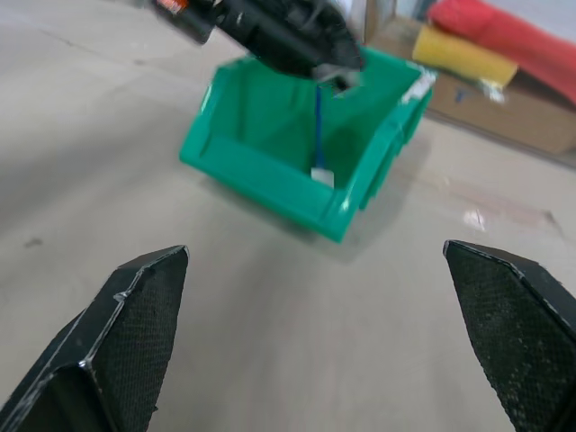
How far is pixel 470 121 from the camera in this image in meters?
0.381

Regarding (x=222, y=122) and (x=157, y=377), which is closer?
(x=157, y=377)

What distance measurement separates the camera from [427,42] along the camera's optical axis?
0.355 meters

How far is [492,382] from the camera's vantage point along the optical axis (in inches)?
3.13

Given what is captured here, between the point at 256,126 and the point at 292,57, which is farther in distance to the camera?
the point at 256,126

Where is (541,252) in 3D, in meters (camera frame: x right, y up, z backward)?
(0.191, -0.027, -0.260)

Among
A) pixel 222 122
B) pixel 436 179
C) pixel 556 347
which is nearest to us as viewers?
pixel 556 347

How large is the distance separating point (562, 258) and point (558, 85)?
18.2 cm

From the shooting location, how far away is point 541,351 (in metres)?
0.064

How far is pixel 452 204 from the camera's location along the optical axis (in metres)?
0.283

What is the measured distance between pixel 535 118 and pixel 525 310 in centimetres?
37.6

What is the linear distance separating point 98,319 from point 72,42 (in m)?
0.447

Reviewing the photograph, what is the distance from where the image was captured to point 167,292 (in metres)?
0.086

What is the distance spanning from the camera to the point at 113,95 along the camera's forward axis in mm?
324

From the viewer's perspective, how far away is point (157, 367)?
3.09 inches

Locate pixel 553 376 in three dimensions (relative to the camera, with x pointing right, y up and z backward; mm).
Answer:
(47, -28, -62)

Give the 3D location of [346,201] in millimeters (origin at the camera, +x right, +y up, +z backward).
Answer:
(35, 8, -198)

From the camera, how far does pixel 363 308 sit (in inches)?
7.54

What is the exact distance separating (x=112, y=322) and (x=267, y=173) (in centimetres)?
16.1

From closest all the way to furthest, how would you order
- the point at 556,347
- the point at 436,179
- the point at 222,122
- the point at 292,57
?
1. the point at 556,347
2. the point at 292,57
3. the point at 222,122
4. the point at 436,179

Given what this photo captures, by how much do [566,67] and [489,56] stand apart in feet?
0.217

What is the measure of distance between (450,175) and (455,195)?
0.103 ft
